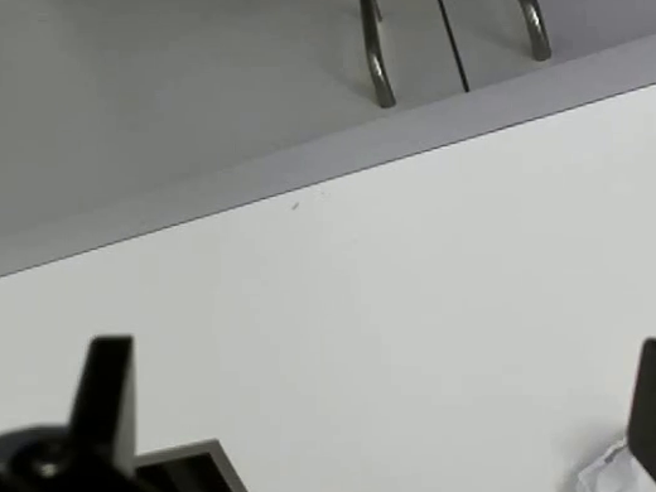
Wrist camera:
- I'd like to know which is nearer the camera: the surface at [225, 39] or the surface at [274, 428].
- the surface at [274, 428]
- I'd like to know which is nearer the camera: the surface at [273, 351] or the surface at [638, 150].
- the surface at [638, 150]
- I'd like to know which is nearer the camera: the surface at [41, 135] or the surface at [184, 250].
- the surface at [184, 250]
- distance camera the surface at [490, 236]
In cm, please. Say it as you would aloud.
- forty-three centimetres
